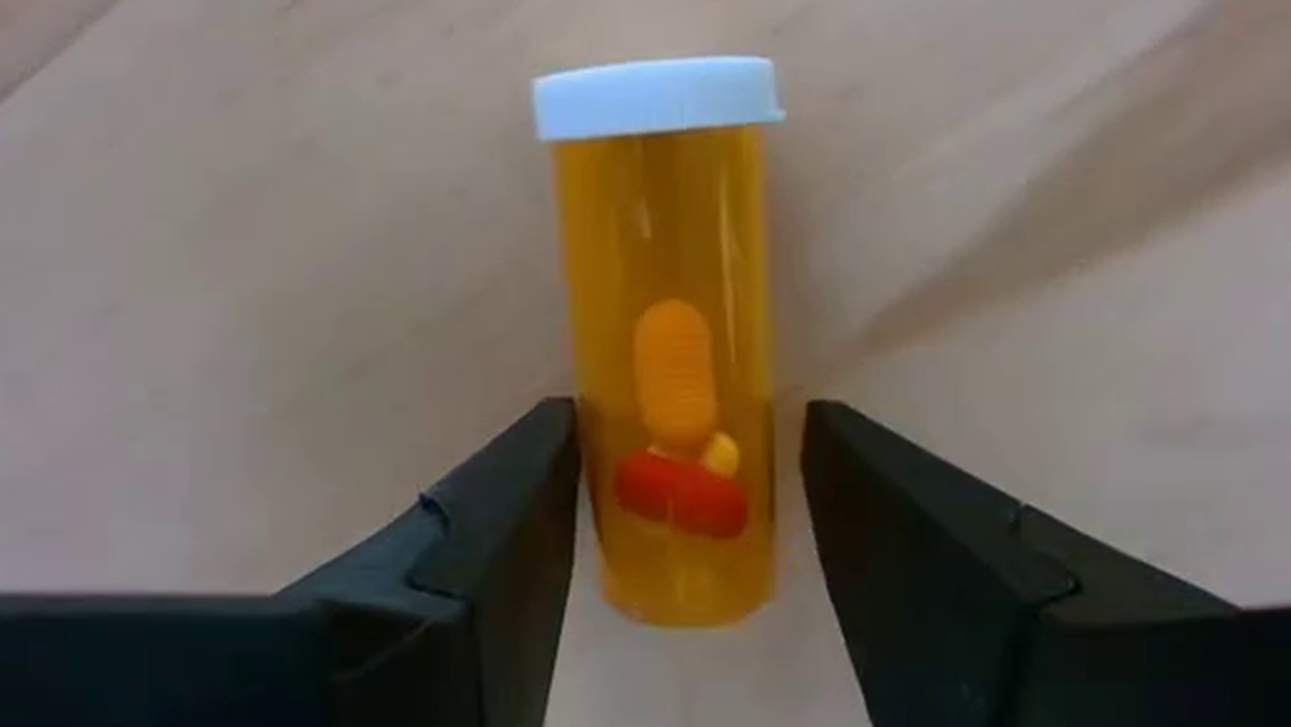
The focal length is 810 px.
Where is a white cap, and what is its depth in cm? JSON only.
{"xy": [657, 98], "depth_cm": 8.2}
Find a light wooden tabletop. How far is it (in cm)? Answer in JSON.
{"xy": [203, 218], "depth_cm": 10.9}
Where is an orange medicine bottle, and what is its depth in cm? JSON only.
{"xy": [665, 353], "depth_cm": 9.2}
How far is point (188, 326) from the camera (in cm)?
11.2
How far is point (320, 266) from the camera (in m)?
0.110
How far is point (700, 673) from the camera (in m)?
0.120
